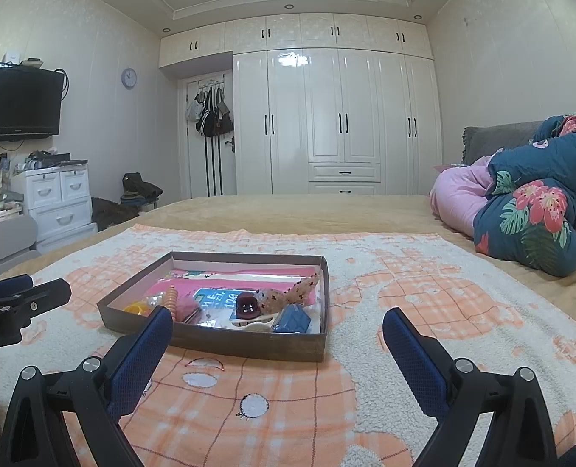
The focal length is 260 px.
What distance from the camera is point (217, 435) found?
149 millimetres

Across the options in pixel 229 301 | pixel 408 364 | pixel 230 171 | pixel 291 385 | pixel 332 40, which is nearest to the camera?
pixel 408 364

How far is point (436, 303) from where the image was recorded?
0.333 m

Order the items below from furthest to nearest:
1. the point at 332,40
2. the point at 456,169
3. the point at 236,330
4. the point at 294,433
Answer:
the point at 332,40
the point at 456,169
the point at 236,330
the point at 294,433

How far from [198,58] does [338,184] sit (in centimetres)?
223.8

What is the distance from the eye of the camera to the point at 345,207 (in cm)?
122.6

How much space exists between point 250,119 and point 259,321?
270.6cm

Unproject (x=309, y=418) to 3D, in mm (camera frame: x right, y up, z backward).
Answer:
(19, -148, -170)

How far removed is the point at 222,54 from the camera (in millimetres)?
2440

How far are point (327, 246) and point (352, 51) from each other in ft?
8.980

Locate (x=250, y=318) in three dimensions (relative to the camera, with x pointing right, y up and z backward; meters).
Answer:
(-0.042, -0.096, -0.282)

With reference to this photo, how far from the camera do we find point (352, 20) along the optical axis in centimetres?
219.0

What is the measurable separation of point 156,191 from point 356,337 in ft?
8.087

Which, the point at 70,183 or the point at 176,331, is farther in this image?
the point at 70,183

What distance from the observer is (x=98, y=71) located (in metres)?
1.528

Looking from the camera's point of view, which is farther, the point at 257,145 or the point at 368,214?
the point at 257,145

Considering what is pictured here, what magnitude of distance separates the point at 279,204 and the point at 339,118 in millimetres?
1706

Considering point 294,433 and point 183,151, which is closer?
point 294,433

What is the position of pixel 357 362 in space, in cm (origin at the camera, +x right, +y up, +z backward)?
(7.1, -13.0, -23.4)

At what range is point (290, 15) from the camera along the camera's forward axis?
2.230 metres

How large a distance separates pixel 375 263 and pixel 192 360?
14.68 inches

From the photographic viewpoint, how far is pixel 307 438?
0.489 feet

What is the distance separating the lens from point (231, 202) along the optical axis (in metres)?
1.472
